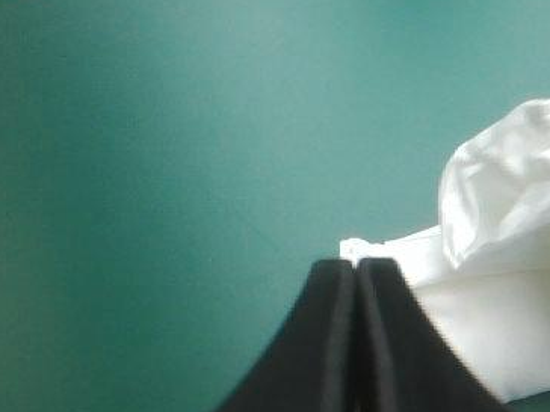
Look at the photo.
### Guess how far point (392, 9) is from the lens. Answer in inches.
23.9

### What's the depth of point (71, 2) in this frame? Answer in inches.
25.0

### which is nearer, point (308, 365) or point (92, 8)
point (308, 365)

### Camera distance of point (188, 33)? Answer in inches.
24.1

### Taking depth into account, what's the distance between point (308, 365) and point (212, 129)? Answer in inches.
19.4

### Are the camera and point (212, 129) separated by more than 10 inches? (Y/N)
Y

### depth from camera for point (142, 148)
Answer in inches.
22.4

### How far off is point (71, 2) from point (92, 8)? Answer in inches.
0.8

